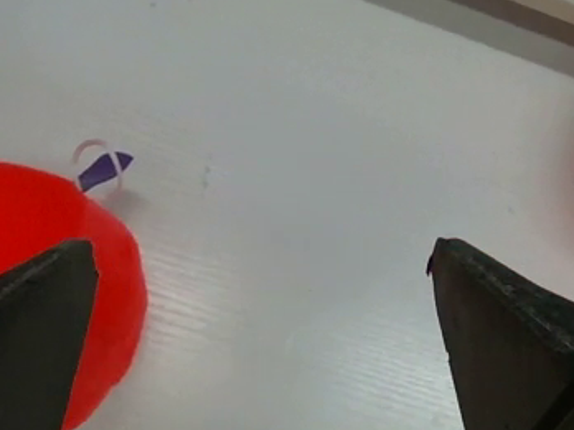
Checking: how far is the point at (419, 338) from my camera right now?
Answer:
approximately 355 mm
Quick check: how far is the point at (419, 338) from the point at (272, 381)?
Answer:
approximately 84 mm
what is distance of the point at (272, 381) to the camera
Answer:
approximately 335 mm
How far away does the point at (465, 211) sit from the point where this was shot?
Answer:
approximately 377 mm
what depth is the point at (210, 28) at
Answer:
approximately 371 mm
The point at (210, 28) is how far from the point at (571, 384)?
Answer:
approximately 329 mm
whats closer to the camera the point at (571, 384) or the point at (30, 223)
Answer:
the point at (571, 384)
